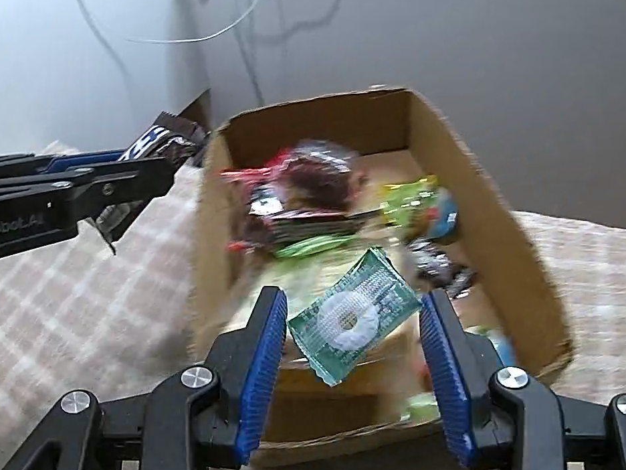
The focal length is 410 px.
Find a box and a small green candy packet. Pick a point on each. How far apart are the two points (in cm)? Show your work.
Box: at (404, 138), depth ≈ 36.0 cm
Small green candy packet: at (370, 302), depth ≈ 11.9 cm
Offset across the image ≈ 9.1 cm
Depth offset = 36.0 − 11.9 = 24.1 cm
Straight-line distance = √(offset across the image² + depth offset²) = √(9.1² + 24.1²) = 25.8 cm
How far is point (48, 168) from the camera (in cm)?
16.4
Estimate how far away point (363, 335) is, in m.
0.114
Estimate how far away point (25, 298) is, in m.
0.265
